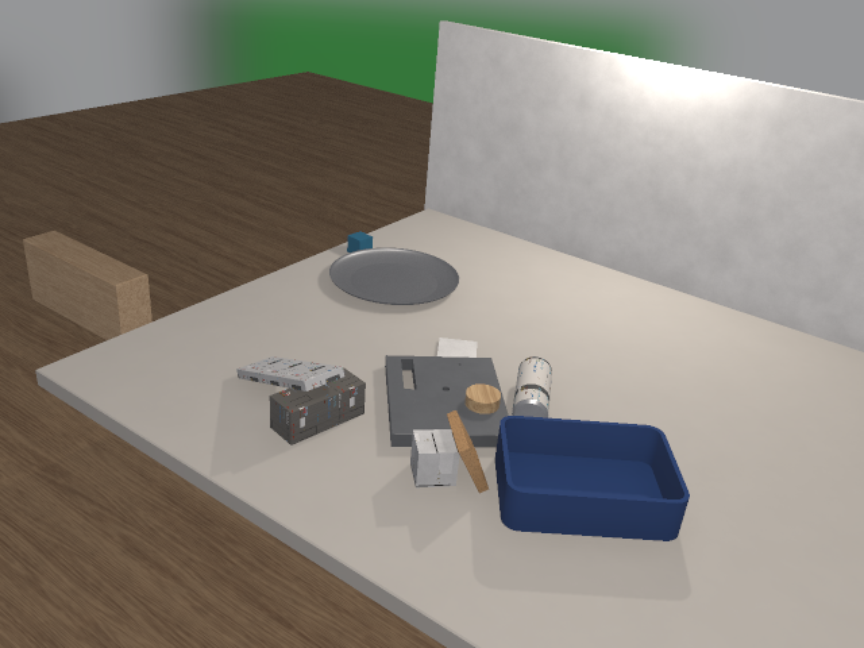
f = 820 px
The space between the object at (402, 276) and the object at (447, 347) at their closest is 11.2 centimetres.
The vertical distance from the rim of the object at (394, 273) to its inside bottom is 1.6 centimetres.
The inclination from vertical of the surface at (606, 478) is 90 degrees.
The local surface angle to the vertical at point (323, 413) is 0 degrees.
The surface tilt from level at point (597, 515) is 90 degrees.
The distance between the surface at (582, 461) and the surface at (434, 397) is 23.6 centimetres.
